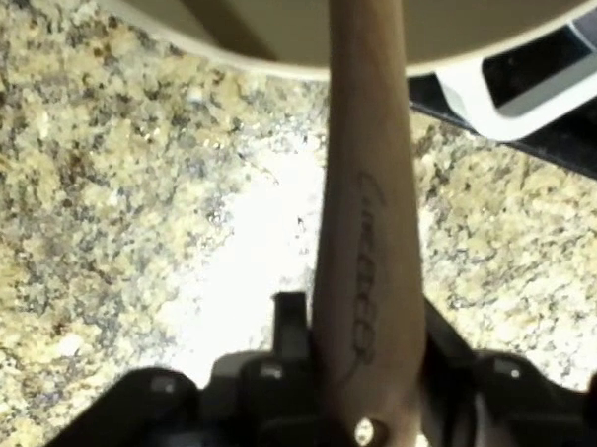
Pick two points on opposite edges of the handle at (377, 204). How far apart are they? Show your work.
Physical size ~ 1.9 cm
Endpoints: (324, 204), (416, 204)
Size in pixels = 416 - 324 = 92 px
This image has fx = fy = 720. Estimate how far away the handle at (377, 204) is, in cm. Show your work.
Distance = focal length * physical size / size in pixels = 720 * 1.9 / 92 = 14.9 cm
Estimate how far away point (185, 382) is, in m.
0.12
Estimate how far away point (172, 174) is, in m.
0.39
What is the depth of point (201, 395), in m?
0.13
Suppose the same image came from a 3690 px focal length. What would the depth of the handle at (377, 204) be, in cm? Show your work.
Distance = focal length * physical size / size in pixels = 3690 * 1.9 / 92 = 76.2 cm
